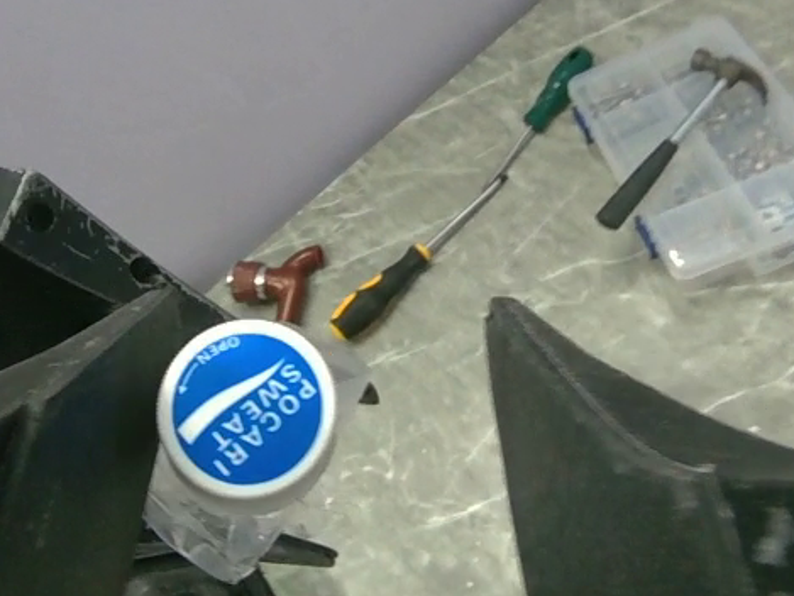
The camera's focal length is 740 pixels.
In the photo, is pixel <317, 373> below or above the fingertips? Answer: Below.
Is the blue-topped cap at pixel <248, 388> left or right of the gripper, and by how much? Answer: Left: 1.2 centimetres.
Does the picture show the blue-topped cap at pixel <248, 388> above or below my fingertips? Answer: Below.
